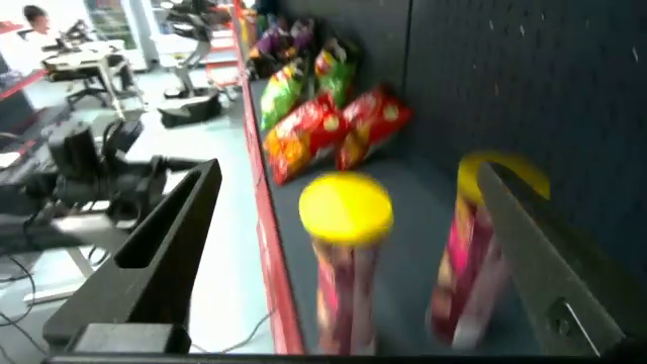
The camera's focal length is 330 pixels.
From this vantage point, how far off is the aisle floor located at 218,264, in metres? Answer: The camera is 1.711 metres from the aisle floor located at 218,264.
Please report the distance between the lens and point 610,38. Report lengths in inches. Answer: Point 610,38 sits about 12.4 inches away.
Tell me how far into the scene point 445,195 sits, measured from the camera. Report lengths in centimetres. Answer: 56.6 centimetres or so.
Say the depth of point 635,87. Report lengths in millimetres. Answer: It's 305 millimetres away.
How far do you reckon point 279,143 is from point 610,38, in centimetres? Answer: Approximately 51.1 centimetres.
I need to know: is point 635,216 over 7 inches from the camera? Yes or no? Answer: Yes
